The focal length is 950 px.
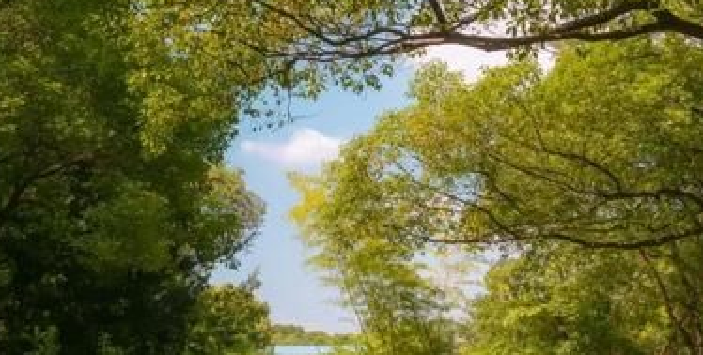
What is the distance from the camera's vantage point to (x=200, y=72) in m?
14.5

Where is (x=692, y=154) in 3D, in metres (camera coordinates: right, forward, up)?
(8.15, 22.53, 0.54)

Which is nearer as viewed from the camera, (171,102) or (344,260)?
(171,102)

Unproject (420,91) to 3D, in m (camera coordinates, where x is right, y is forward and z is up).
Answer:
(1.90, 26.18, 2.39)

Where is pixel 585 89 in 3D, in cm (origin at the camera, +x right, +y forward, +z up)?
(526, 2124, 198)

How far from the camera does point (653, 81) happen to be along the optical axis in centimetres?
1944

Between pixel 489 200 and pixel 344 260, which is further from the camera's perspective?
pixel 344 260

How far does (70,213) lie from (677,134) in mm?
14964

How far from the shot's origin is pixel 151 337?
25.4 meters

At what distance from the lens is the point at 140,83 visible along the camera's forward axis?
49.8ft

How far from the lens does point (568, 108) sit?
2124cm

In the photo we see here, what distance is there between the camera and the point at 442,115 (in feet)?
81.2

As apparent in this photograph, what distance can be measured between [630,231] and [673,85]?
17.2 ft

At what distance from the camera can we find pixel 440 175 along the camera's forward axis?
25338mm

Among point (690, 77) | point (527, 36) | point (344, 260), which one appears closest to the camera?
point (527, 36)

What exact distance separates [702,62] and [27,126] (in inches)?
604

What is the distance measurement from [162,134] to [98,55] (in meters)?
7.45

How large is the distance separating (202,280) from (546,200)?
36.5 feet

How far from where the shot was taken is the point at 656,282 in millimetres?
32504

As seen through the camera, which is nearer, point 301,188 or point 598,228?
point 598,228

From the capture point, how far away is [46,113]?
21.9 metres

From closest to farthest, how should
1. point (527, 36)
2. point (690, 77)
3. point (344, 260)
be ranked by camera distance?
1. point (527, 36)
2. point (690, 77)
3. point (344, 260)

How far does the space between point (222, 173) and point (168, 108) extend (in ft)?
86.8
